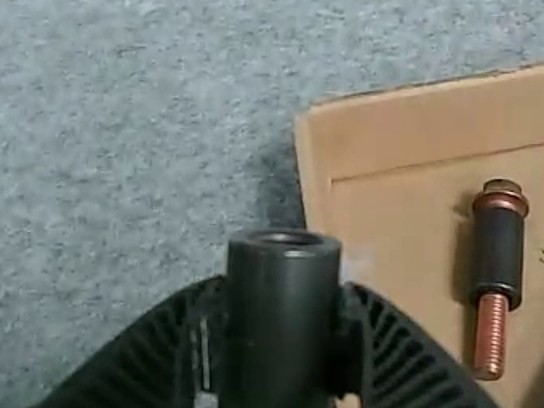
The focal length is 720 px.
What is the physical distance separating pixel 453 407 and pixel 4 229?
260mm

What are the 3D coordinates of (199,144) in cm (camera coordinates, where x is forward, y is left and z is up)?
(32.9, 3.3, 2.7)

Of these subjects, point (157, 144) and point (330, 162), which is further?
point (157, 144)

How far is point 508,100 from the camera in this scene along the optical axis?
0.900 ft

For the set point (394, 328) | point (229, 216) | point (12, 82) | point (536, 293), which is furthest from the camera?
point (12, 82)

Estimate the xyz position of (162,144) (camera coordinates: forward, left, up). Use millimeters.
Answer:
(333, 50, 27)

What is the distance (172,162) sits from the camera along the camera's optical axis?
0.324 m

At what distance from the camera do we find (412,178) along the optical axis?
0.292 meters

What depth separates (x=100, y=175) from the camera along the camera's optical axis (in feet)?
1.070

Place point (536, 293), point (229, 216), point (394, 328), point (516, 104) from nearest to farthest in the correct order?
point (394, 328), point (536, 293), point (516, 104), point (229, 216)

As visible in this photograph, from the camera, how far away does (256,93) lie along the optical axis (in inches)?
13.65

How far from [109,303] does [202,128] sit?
0.096 m

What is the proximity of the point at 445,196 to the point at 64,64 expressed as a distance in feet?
0.713

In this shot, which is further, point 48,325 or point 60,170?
point 60,170

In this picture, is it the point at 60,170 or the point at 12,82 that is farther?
the point at 12,82

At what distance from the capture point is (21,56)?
1.301 ft

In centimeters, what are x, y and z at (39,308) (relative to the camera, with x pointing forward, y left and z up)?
(28.3, 8.8, -3.9)

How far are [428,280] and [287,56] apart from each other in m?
0.153

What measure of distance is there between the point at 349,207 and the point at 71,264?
0.370 ft

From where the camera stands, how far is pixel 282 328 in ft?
0.357

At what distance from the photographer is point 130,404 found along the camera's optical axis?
9.3 centimetres

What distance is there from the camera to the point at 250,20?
1.273 ft

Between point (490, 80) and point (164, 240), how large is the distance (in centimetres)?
14.3
